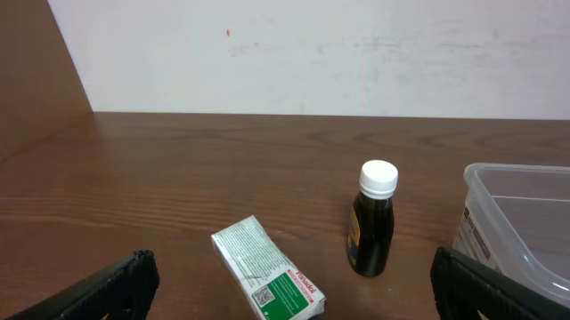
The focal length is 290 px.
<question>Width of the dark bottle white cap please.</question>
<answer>28 mm</answer>
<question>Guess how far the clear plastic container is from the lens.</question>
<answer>268 mm</answer>
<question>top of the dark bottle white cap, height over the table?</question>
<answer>112 mm</answer>
